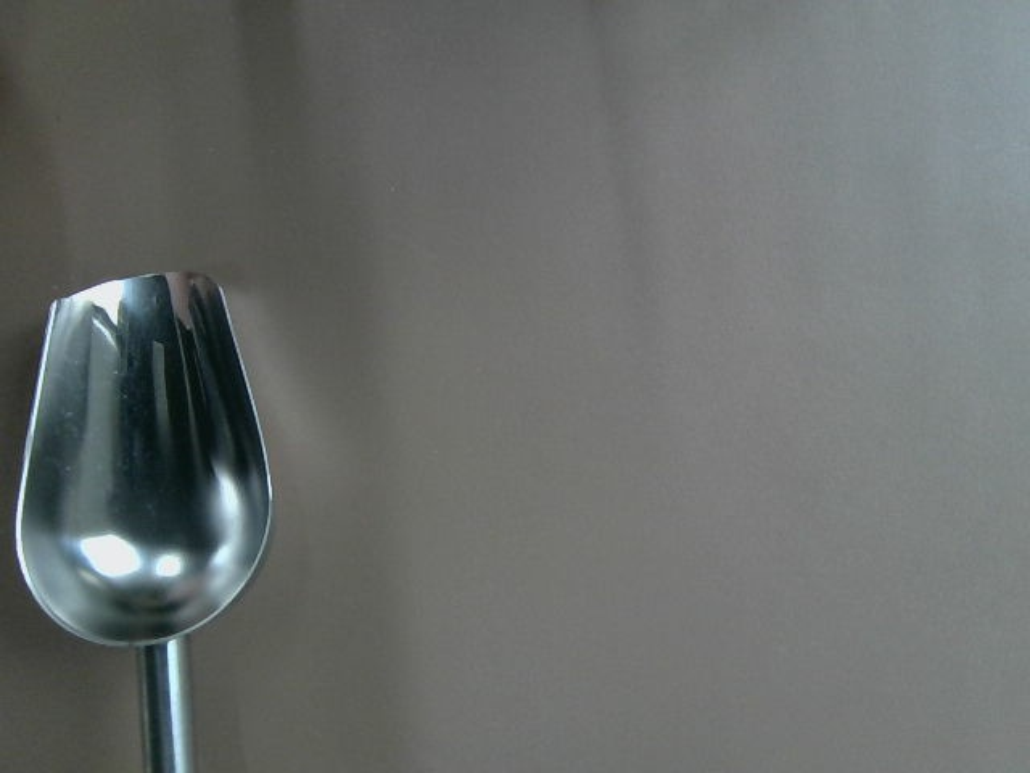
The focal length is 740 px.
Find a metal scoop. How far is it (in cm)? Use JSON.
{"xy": [145, 503], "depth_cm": 30.1}
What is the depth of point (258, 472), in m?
0.296
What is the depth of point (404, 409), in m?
0.325
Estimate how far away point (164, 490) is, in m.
0.303
